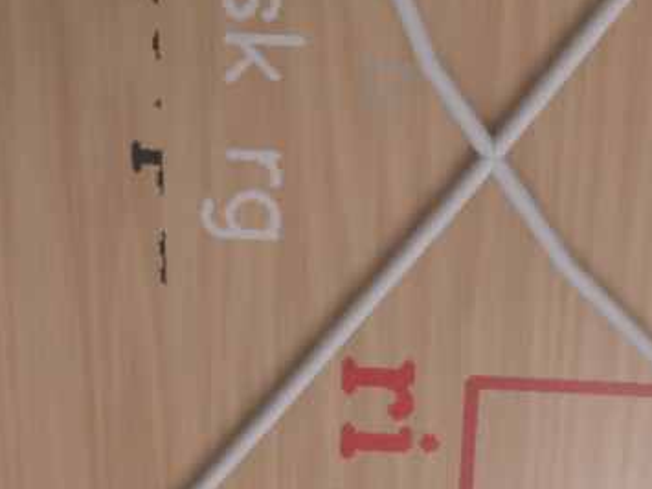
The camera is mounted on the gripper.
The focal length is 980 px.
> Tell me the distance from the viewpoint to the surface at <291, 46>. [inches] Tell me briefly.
Seen from the camera, the surface at <291, 46> lies at a depth of 7.6 in.
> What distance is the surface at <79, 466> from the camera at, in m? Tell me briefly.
The camera sees the surface at <79, 466> at a depth of 0.220 m.
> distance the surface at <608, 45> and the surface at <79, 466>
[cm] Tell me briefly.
Taking depth into account, the surface at <608, 45> and the surface at <79, 466> are 14.3 cm apart.
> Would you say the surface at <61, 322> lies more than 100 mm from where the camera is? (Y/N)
Y.
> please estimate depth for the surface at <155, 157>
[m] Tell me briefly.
The camera is separated from the surface at <155, 157> by 0.201 m.
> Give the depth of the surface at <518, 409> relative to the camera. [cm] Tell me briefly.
From where the picture was taken, the surface at <518, 409> is about 20.6 cm away.
